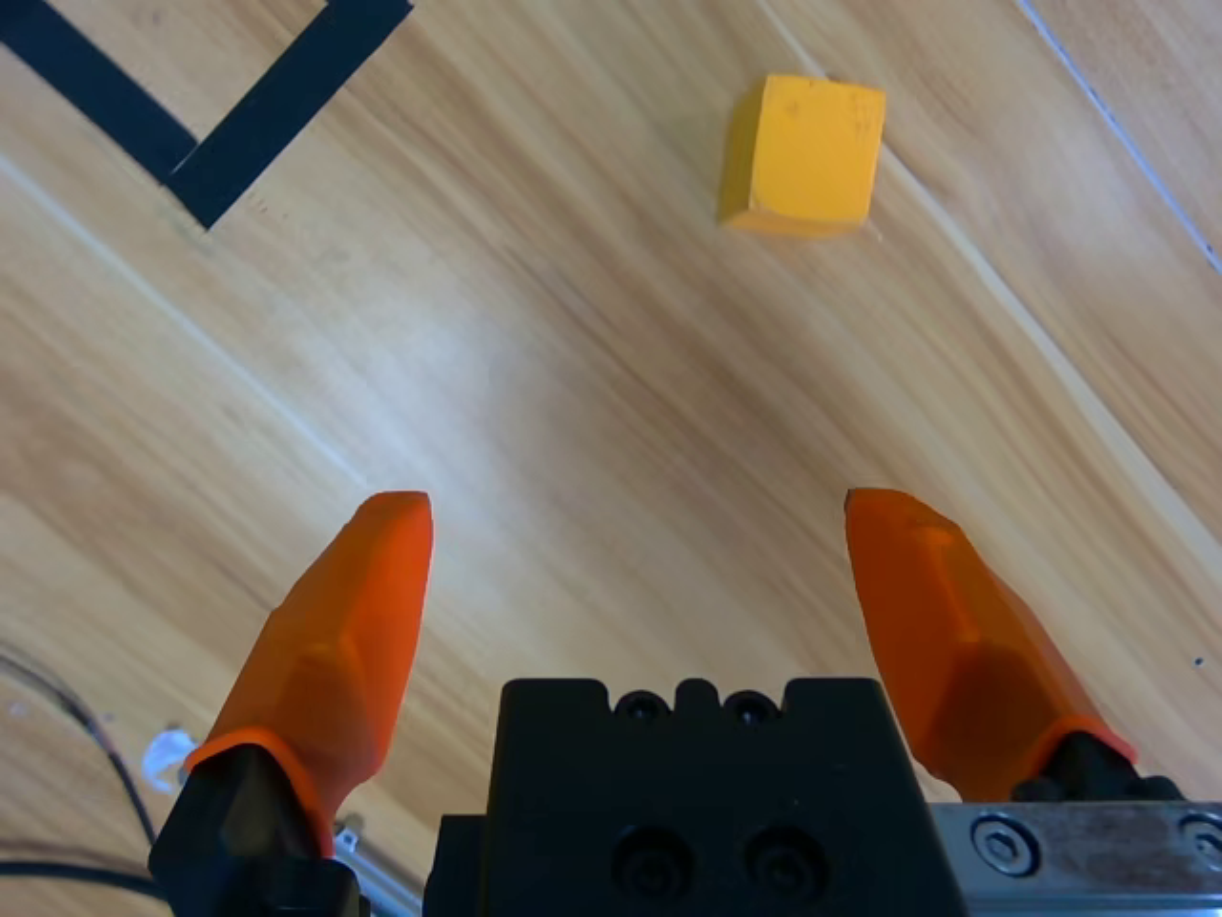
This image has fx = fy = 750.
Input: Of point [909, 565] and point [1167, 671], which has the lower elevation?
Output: point [1167, 671]
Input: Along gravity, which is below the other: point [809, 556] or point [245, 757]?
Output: point [809, 556]
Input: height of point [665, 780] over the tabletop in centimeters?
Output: 21.1 cm
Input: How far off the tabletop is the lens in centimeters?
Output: 27.5 cm
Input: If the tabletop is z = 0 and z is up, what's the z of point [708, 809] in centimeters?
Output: 21.5 cm
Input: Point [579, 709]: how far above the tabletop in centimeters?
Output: 20.2 cm
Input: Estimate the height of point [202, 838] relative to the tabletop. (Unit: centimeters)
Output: 20.5 cm
